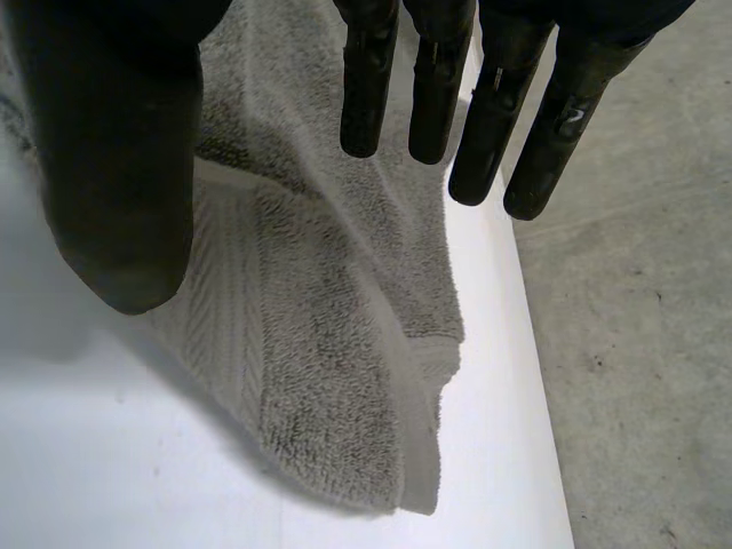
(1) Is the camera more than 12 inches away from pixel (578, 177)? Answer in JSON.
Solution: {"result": true}
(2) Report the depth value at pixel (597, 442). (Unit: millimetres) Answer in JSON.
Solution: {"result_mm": 580}
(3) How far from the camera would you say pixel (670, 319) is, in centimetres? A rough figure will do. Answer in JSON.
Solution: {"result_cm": 57}
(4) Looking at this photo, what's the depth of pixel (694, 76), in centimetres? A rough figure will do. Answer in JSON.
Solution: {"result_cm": 63}
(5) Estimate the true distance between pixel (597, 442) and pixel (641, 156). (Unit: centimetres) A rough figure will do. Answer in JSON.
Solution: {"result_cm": 40}
